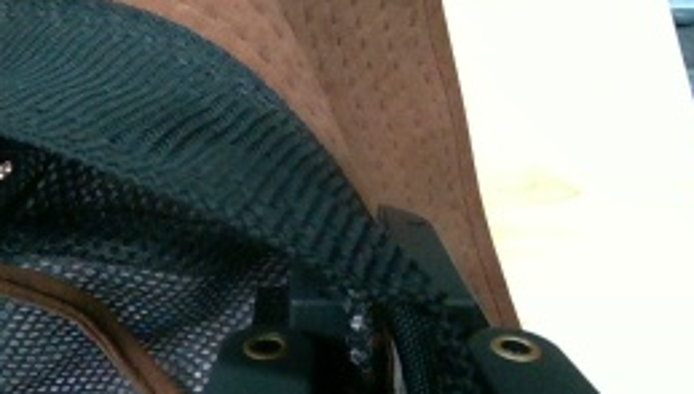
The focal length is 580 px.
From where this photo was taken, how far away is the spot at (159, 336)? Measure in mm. 156 mm.
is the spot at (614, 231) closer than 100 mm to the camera No.
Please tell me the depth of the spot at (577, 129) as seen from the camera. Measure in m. 0.327 m.
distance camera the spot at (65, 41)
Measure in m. 0.086 m.
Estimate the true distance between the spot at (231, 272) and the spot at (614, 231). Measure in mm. 202 mm.
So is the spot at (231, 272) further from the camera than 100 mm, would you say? Yes.
